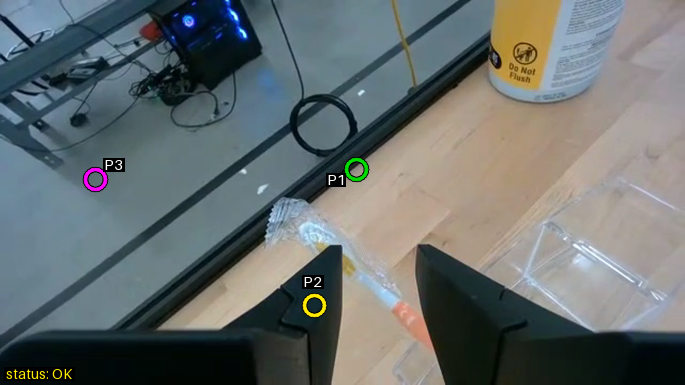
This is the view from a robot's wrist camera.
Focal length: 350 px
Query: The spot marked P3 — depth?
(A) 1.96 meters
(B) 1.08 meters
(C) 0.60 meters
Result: (A) 1.96 meters
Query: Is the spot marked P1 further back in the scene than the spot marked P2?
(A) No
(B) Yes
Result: (B) Yes
